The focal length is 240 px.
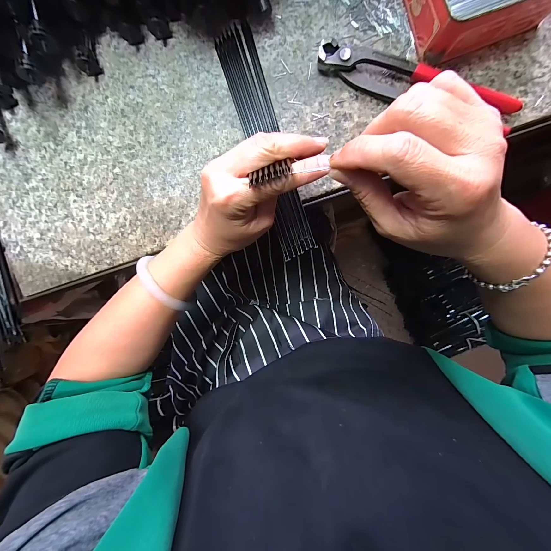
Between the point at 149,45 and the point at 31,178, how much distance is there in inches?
7.80

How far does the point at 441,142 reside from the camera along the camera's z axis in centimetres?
11.5

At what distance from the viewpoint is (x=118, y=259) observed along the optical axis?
0.279m

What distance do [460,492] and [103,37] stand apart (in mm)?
502

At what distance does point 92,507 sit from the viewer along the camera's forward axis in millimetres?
160

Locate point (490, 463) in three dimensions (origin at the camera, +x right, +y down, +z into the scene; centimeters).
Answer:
(14.5, 12.6, 16.3)

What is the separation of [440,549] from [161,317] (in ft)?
0.835

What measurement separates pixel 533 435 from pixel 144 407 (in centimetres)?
31.6

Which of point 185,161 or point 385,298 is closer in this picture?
point 185,161

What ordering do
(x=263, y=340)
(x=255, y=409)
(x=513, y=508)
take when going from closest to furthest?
(x=513, y=508) → (x=255, y=409) → (x=263, y=340)

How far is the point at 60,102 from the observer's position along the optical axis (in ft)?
0.875

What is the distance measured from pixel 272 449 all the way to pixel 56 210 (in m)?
0.339

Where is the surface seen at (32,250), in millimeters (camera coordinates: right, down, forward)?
(-287, -30, 285)

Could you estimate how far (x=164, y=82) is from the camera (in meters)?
0.257

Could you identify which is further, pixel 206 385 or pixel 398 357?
pixel 206 385

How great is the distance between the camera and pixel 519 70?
0.768ft

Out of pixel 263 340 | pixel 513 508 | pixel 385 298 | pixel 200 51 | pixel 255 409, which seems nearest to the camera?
pixel 513 508

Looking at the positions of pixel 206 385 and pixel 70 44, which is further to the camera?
pixel 206 385

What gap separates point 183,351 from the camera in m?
0.411

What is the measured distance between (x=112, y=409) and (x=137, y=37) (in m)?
0.365

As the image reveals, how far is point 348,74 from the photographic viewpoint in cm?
23.9

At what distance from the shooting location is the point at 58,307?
59.9 centimetres

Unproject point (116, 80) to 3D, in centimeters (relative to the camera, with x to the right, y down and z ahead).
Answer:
(-17.1, -21.0, 26.0)
